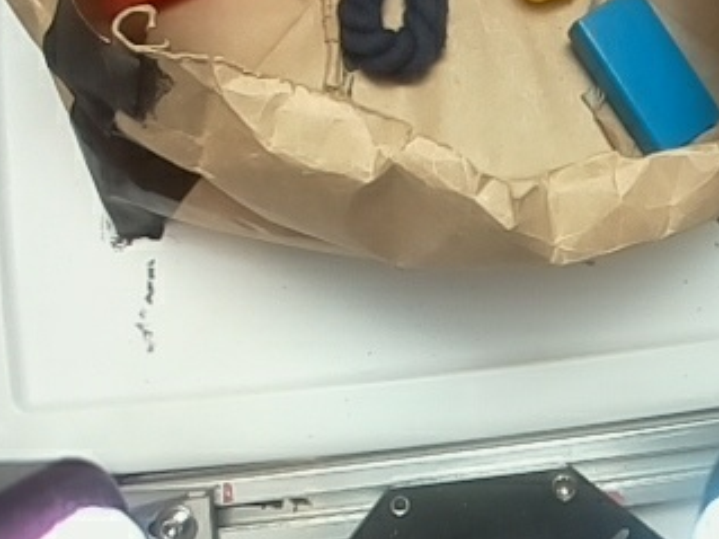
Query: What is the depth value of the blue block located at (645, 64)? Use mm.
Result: approx. 269 mm
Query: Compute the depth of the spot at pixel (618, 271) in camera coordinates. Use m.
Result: approx. 0.289 m
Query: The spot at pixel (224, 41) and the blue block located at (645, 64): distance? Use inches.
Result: approx. 6.5 in
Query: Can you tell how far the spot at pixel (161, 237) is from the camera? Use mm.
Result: approx. 301 mm
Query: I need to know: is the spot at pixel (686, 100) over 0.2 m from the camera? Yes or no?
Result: yes
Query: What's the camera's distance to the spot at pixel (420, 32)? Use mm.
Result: approx. 283 mm
